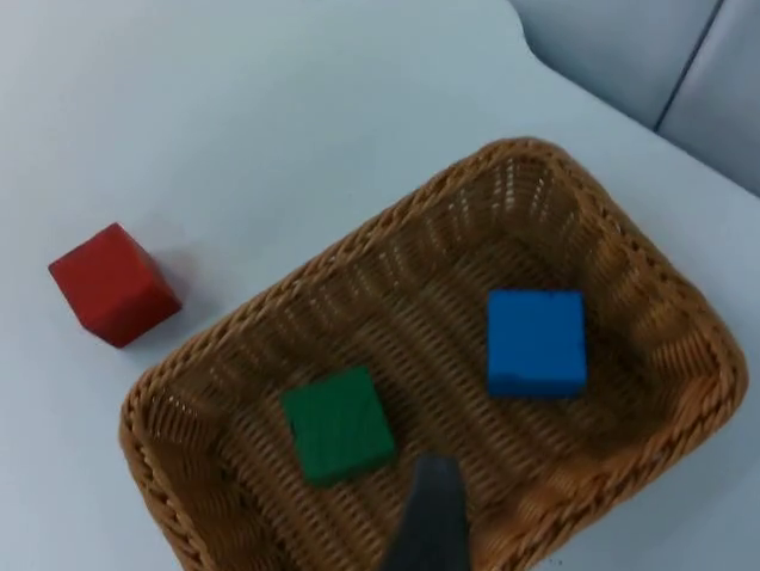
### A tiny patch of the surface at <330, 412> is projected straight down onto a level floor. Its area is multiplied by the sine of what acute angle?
approx. 90 deg

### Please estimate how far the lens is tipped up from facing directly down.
approx. 20 deg

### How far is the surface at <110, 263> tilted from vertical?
approx. 90 deg

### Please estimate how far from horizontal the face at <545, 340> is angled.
approx. 1 deg

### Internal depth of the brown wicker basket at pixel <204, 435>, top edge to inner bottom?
approx. 2.2 inches

